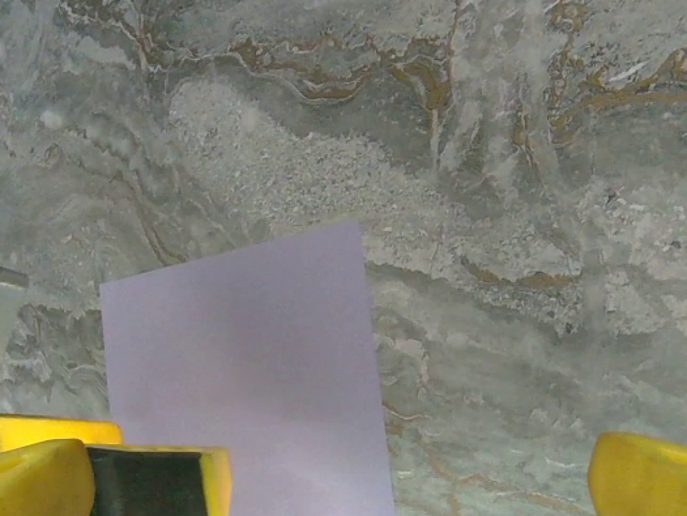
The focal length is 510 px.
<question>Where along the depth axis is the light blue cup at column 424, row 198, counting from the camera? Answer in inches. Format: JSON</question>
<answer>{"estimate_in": null}</answer>
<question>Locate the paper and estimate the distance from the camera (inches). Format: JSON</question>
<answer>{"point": [244, 386], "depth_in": 9.7}</answer>
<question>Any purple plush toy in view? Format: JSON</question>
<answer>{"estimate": false}</answer>
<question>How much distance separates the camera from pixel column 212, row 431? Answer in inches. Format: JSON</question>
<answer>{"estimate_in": 10.2}</answer>
